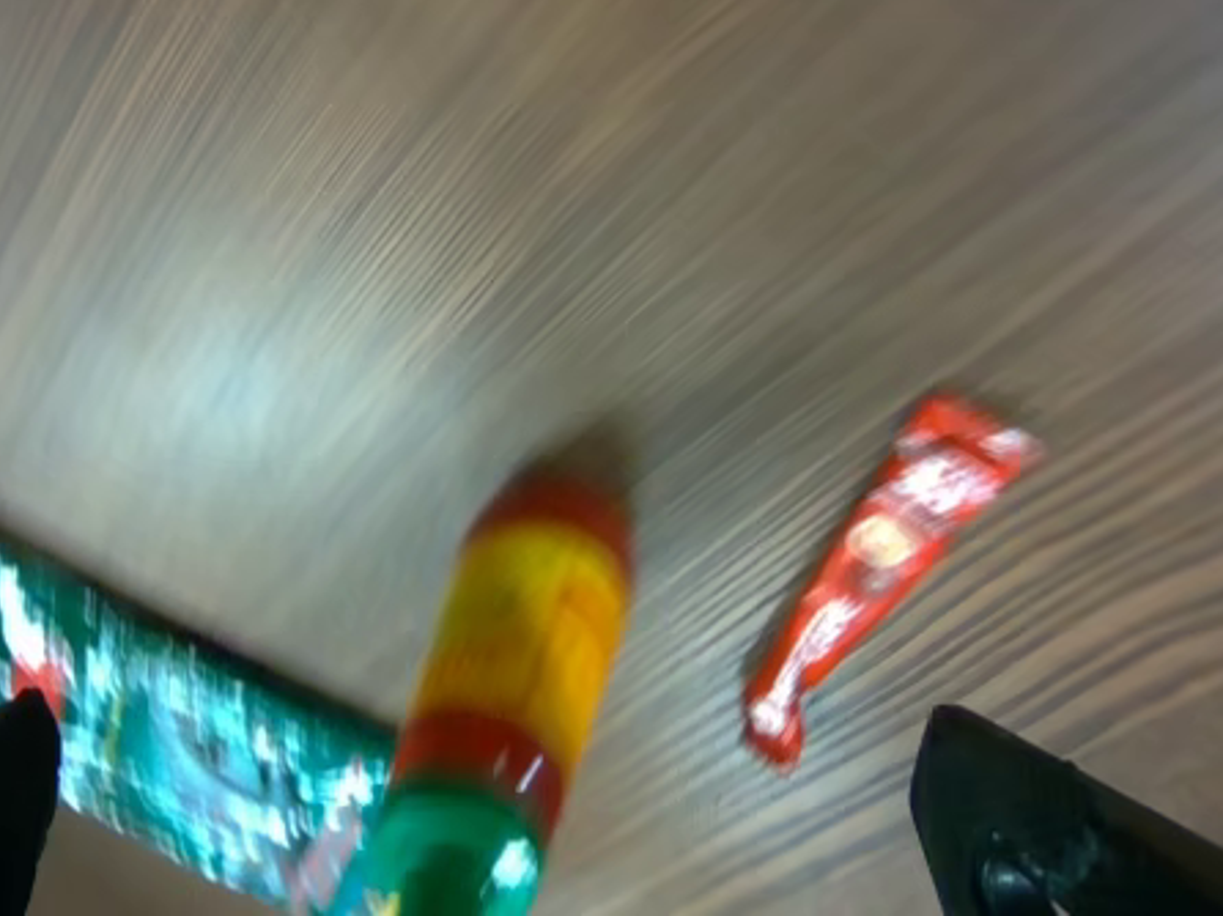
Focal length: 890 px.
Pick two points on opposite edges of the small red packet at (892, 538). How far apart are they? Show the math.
Actual size ≈ 14.1 cm
Edges: (744, 728), (988, 418)
Size in the image = √((988 - 744)² + (728 - 418)²) = 395 px
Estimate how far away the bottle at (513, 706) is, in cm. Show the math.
Actual size ≈ 5.1 cm
Edges: (422, 676), (589, 732)
Size in the image = √((589 - 422)² + (732 - 676)²) = 176 px
Depth = focal length · actual size / size in the image = 890 · 5.1 / 176 = 25.8 cm
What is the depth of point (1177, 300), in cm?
25.6
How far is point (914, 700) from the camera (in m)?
0.328
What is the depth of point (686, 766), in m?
0.366
